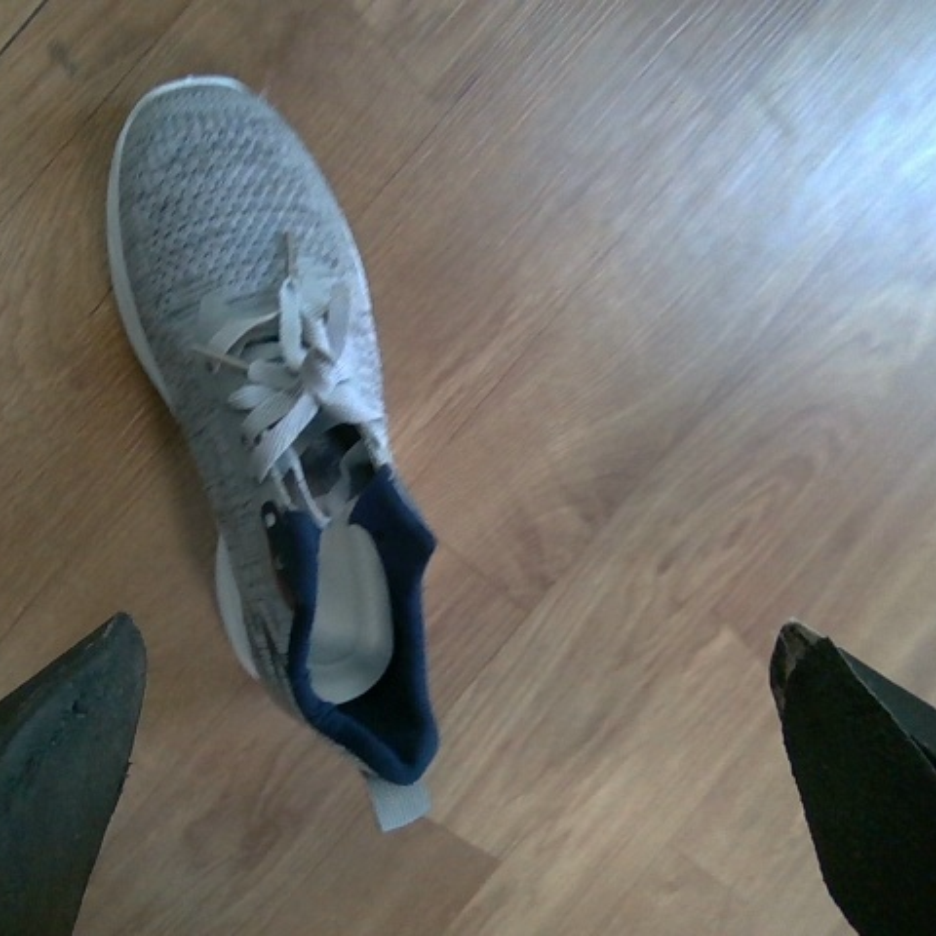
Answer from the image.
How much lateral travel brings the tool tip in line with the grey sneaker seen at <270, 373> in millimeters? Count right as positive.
-46

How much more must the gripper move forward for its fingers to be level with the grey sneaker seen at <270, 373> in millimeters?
161

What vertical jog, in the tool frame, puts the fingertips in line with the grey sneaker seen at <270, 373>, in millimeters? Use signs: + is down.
28

